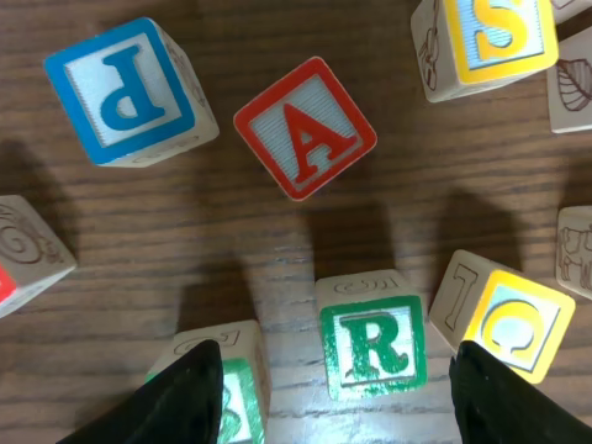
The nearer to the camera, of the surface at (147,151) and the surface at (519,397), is the surface at (519,397).
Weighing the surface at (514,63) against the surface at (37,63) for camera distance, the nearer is the surface at (514,63).
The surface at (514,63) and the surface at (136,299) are 5.5 in apart.
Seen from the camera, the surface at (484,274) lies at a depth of 4.6 in.
